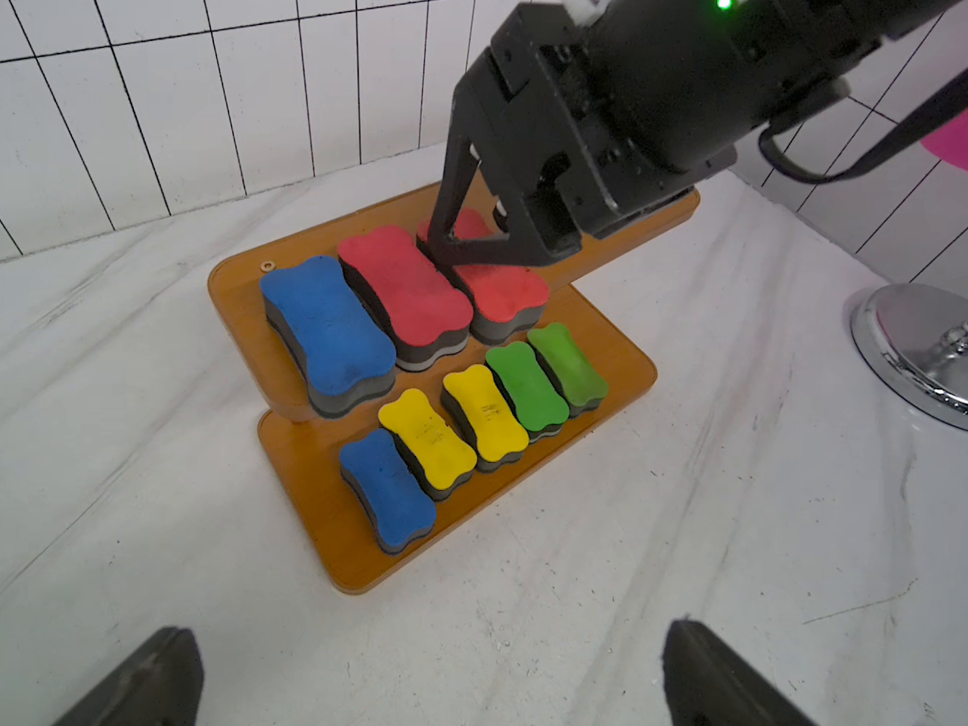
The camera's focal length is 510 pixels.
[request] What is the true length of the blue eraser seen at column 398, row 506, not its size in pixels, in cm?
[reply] Best guess, 6.6 cm.
